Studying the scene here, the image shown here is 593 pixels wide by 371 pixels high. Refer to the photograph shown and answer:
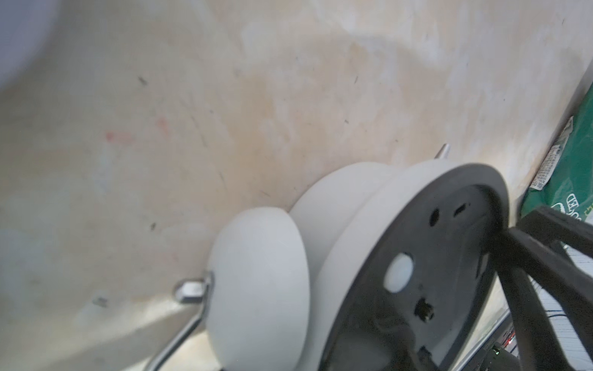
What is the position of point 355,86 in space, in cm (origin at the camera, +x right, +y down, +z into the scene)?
(2.5, -3.8, 10.8)

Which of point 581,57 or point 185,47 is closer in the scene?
point 185,47

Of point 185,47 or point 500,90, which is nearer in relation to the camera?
point 185,47

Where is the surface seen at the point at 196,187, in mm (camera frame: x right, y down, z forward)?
(-31, 1, 85)

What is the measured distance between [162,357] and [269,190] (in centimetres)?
6.8

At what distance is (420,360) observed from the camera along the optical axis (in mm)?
74

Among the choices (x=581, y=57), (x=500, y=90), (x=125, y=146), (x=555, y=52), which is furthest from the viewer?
(x=581, y=57)

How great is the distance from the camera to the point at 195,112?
0.080 m

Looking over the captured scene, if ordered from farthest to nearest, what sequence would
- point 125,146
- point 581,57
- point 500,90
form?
1. point 581,57
2. point 500,90
3. point 125,146

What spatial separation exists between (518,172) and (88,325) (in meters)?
0.329

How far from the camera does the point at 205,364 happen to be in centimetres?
10.2

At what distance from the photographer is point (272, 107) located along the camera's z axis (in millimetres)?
92

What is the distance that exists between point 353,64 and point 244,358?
102 millimetres

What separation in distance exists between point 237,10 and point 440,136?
0.415ft

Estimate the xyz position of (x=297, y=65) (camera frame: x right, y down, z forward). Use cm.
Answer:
(0.1, -3.8, 9.3)

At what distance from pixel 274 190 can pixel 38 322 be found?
0.074 m

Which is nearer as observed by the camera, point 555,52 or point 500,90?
point 500,90

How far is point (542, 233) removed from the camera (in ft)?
0.391

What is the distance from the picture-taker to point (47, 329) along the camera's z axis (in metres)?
0.073

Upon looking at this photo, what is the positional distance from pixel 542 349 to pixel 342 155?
0.113 metres

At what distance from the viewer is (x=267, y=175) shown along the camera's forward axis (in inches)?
3.80

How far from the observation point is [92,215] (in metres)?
0.073

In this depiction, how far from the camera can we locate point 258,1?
0.268 ft
